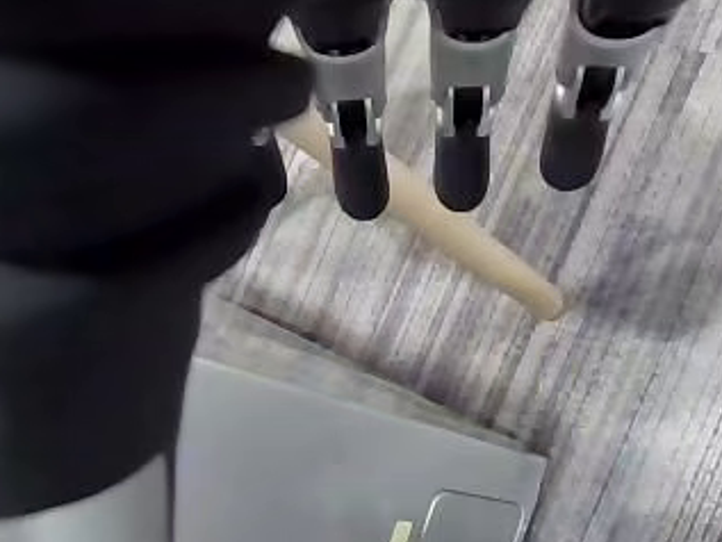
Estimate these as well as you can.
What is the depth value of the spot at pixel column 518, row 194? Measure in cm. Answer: 57.3 centimeters.
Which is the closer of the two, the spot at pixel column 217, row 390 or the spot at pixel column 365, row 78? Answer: The spot at pixel column 365, row 78.
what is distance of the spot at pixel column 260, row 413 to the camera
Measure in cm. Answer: 26.1 centimeters.
